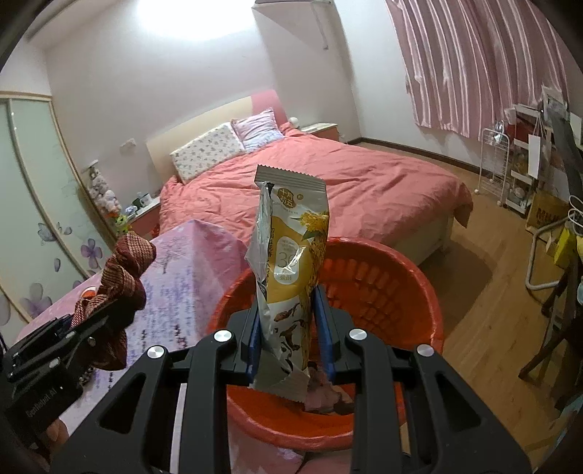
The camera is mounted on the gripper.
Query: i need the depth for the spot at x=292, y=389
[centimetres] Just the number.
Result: 9.0
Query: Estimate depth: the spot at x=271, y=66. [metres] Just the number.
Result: 1.958
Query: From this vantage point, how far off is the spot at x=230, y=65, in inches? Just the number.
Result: 70.2
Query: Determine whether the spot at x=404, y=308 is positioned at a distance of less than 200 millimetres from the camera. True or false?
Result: false
